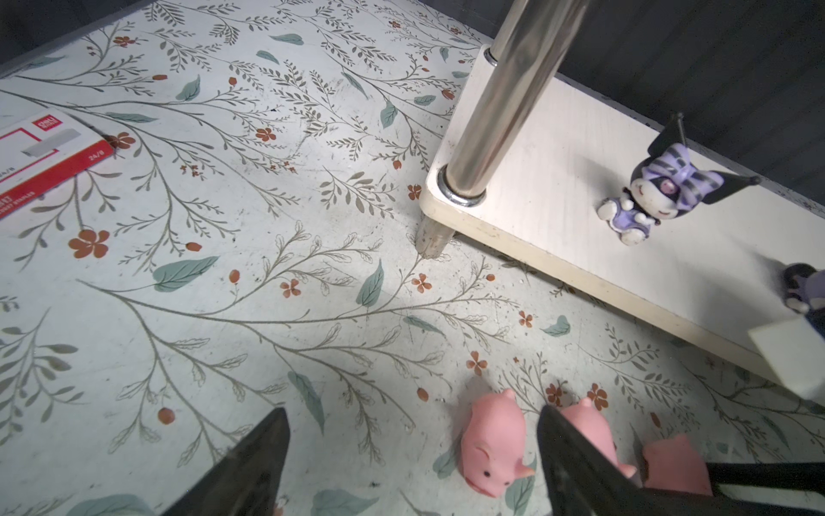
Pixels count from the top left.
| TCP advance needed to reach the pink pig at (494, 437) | 3.4 cm |
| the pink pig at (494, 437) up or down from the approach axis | Down |
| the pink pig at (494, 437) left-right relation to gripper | Right |
